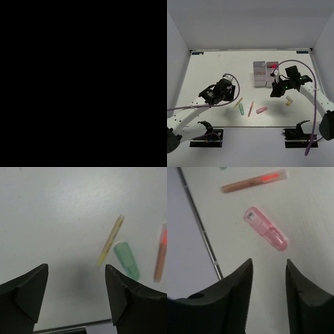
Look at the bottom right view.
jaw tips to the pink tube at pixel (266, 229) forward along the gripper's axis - 0.117m
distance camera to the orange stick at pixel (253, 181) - 0.290m
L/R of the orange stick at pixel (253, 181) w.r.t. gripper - left
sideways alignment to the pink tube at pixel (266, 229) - 0.011m left
